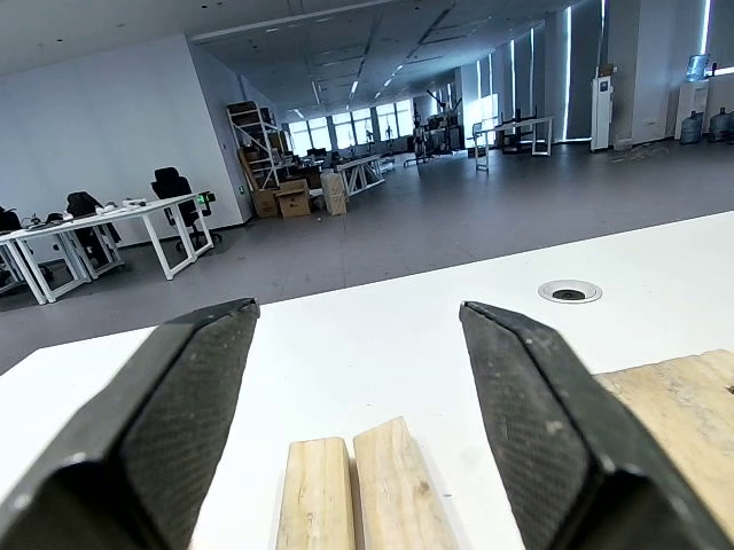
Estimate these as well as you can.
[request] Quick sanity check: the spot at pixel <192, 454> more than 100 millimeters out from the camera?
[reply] no
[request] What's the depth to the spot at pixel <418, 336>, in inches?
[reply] 13.8 inches
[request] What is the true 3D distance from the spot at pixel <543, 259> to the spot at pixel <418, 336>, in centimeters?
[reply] 23.3 centimeters
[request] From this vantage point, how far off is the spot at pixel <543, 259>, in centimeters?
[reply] 46.4 centimeters
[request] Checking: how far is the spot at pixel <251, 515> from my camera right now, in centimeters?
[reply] 20.7 centimeters
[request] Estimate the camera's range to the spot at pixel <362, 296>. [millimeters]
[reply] 459 millimeters
